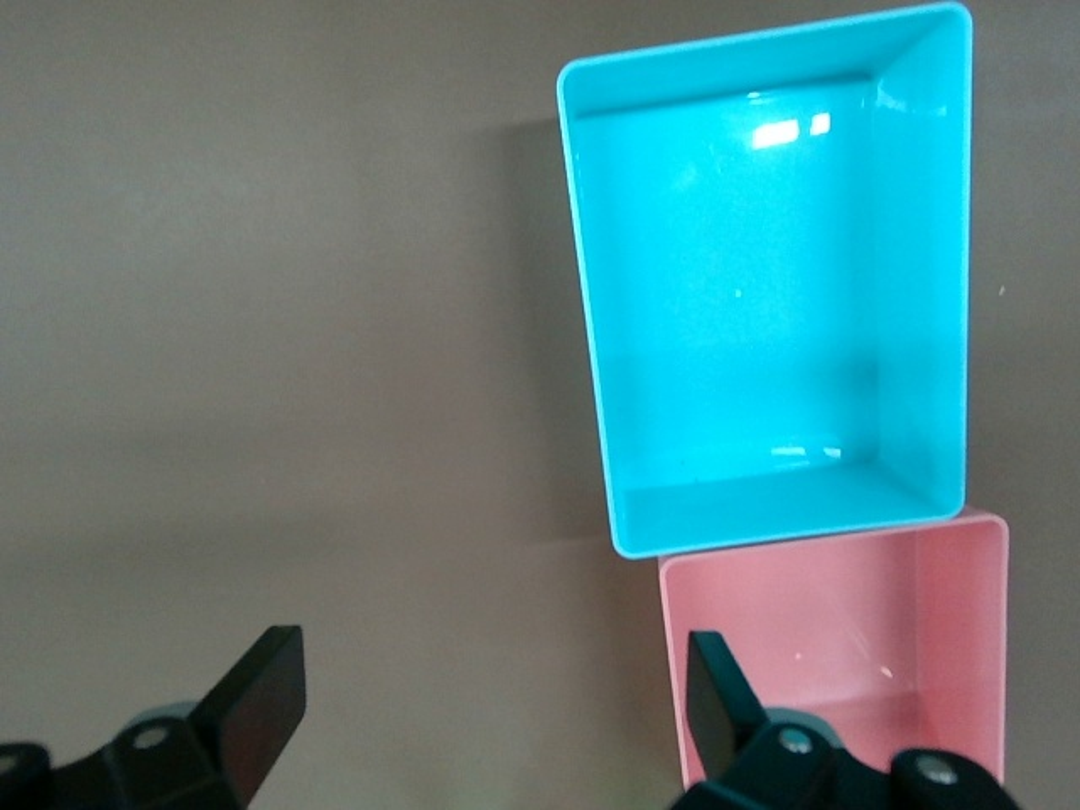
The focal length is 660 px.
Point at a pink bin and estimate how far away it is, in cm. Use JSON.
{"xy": [871, 631], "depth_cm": 57.5}
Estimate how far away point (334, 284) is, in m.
0.515
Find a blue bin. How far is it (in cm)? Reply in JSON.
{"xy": [770, 181], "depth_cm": 49.0}
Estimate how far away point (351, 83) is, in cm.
48.0
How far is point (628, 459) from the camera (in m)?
0.545
